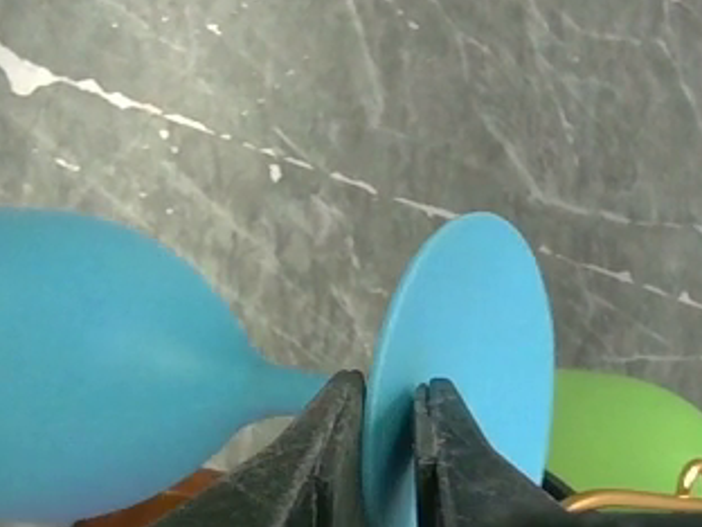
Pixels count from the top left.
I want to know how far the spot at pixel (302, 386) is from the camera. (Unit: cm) 19.2
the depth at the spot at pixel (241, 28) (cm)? 44.7
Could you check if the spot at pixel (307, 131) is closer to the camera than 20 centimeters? Nope
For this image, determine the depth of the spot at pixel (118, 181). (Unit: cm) 40.8
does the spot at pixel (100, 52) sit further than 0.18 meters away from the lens Yep
